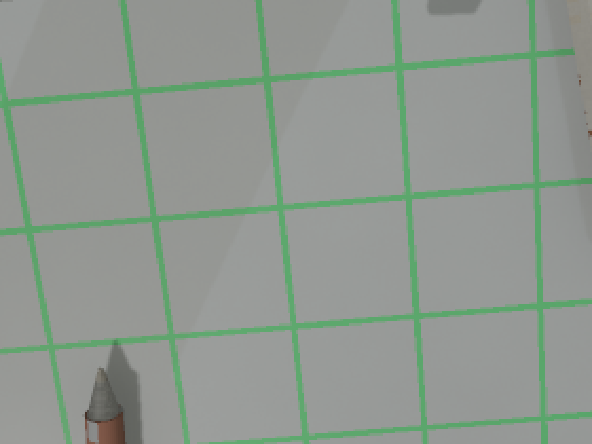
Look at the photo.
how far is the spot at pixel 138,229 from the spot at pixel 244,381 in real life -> Approximately 0.043 m.
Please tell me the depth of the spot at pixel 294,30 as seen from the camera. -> 0.148 m.
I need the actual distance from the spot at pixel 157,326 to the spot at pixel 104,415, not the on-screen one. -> Around 0.022 m.
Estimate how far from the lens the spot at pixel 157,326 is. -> Roughly 0.167 m.
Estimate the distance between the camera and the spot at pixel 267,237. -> About 0.160 m.
